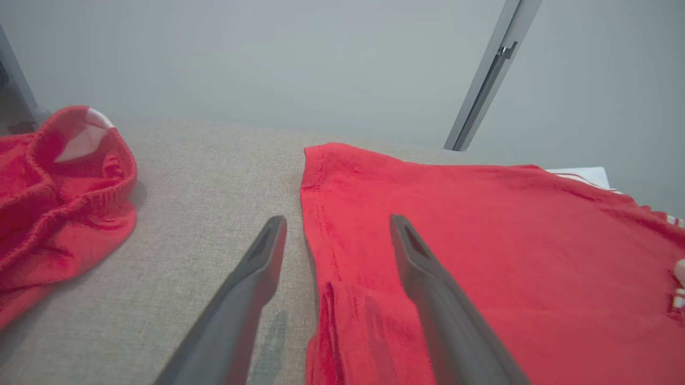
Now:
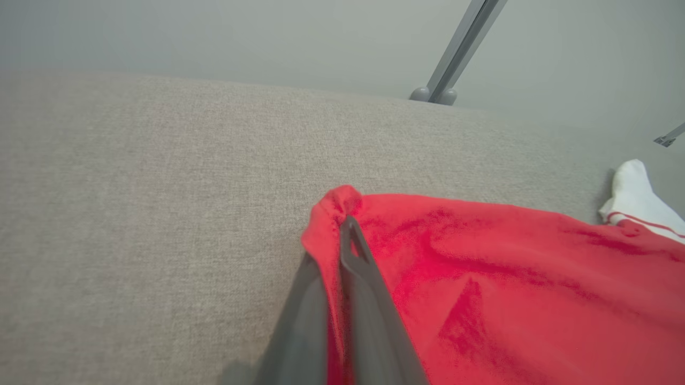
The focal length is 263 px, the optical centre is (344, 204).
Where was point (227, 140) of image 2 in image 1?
[291, 148]
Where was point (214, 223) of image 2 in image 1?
[280, 179]
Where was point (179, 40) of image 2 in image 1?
[263, 114]
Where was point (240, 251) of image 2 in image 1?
[292, 191]
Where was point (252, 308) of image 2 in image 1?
[296, 212]
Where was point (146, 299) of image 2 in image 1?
[243, 201]
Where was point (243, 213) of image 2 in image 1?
[296, 177]
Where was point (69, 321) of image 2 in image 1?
[206, 204]
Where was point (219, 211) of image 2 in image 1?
[283, 175]
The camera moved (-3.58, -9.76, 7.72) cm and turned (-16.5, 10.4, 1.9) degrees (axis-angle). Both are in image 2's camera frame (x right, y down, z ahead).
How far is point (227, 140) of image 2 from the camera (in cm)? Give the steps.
In image 1: (291, 148)
Lens distortion: small
Corrected for the turn = (291, 148) rotated by (16.5, -10.4, -1.9) degrees = (225, 58)
Parallax in y = 58 - 140 = -82 px
Pixels from centre = 58 - 204 = -146 px
Depth = (focal length × move down - pixels from centre × move ahead) / parallax = (263 × (-9.76) - (-146) × 7.72) / (-82) = (-2566.88 - (-1127.12)) / (-82) = -1439.76 / (-82) = 17.6 cm
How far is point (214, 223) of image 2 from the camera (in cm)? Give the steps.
In image 1: (280, 179)
Lens distortion: small
Corrected for the turn = (280, 179) rotated by (16.5, -10.4, -1.9) degrees = (217, 97)
Parallax in y = 97 - 223 = -126 px
Pixels from centre = 97 - 204 = -107 px
Depth = (focal length × move down - pixels from centre × move ahead) / parallax = (263 × (-9.76) - (-107) × 7.72) / (-126) = (-2566.88 - (-826.04)) / (-126) = -1740.84 / (-126) = 13.8 cm
